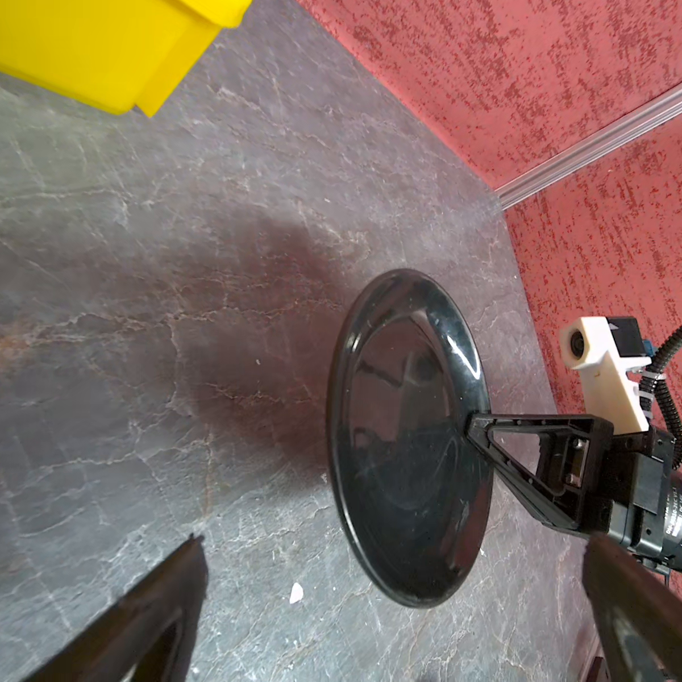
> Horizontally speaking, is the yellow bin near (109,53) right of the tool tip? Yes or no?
No.
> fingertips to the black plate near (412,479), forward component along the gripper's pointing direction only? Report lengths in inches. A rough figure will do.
4 in in the pointing direction.
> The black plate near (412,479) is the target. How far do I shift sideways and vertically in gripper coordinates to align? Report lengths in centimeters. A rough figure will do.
You'd move 1 cm to the right and 7 cm down.
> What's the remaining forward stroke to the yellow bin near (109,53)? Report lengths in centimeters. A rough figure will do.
Approximately 14 cm.
